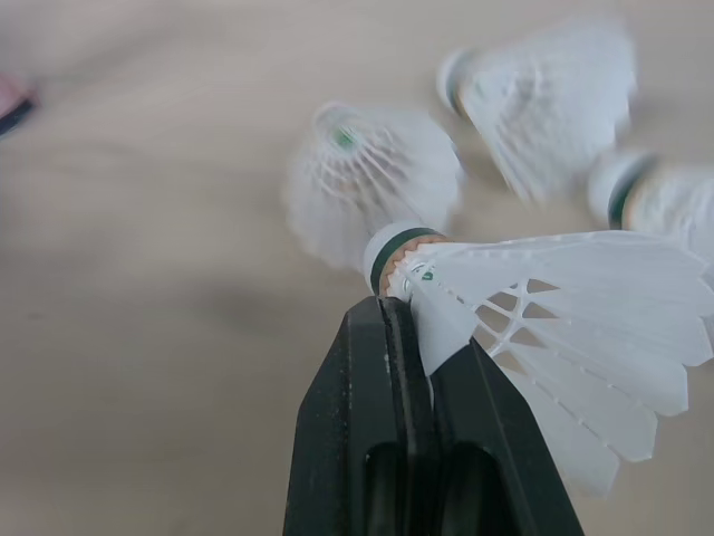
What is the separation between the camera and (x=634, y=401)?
0.098 m

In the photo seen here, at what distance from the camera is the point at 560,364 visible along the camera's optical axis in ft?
0.338

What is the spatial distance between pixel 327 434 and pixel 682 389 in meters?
0.090

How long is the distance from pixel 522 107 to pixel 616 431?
145 mm

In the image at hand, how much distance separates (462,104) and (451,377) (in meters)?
0.175

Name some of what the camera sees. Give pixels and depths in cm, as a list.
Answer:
- white shuttlecock (536, 290): 10.7 cm

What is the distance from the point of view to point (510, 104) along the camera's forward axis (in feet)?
0.643

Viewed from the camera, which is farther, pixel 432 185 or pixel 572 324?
pixel 432 185

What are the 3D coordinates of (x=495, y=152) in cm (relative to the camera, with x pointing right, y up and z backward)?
(6.3, 5.4, -20.0)

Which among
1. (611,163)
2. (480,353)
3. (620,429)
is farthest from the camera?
(611,163)

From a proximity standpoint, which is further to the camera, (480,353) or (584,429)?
(584,429)

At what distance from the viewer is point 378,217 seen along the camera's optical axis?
0.179 m

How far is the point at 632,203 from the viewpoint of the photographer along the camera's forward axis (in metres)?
0.165

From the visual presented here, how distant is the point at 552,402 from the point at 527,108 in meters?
0.138

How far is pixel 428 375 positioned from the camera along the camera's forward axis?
0.218 ft

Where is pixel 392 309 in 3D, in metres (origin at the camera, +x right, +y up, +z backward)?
(0.006, -0.007, -0.079)

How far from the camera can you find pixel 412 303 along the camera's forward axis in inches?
3.33

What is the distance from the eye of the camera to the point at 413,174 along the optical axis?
18.2cm
